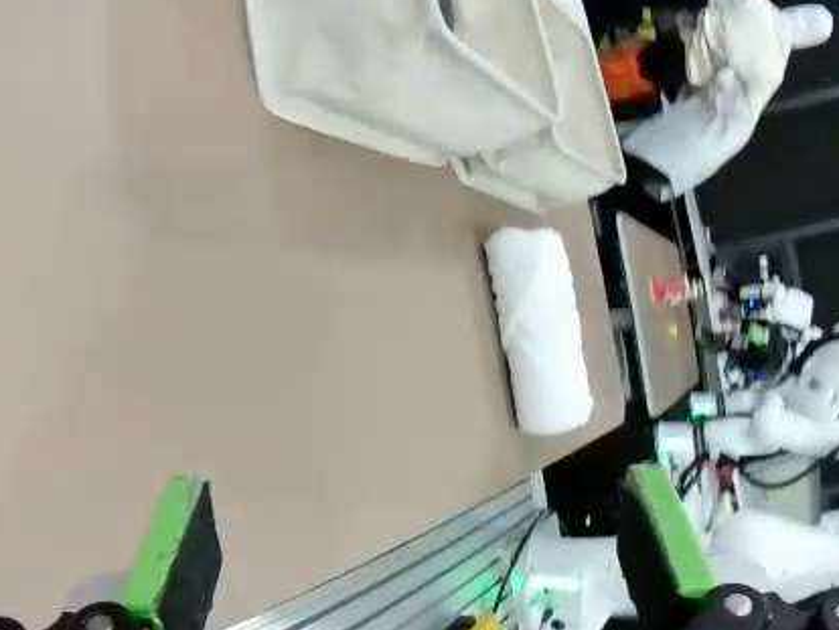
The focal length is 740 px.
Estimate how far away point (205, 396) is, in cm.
38.3
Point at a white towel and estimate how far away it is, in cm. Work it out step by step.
Pixel: (540, 329)
Opposite edges: (522, 230), (558, 433)
Span in pixels = sqrt((558 - 522)^2 + (433 - 230)^2) = 206 px
Physical span: about 21.0 cm
Distance = focal length * physical span / span in pixels = 740 * 21.0 / 206 = 75.4 cm
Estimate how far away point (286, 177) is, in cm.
49.2
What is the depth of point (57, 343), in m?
0.307
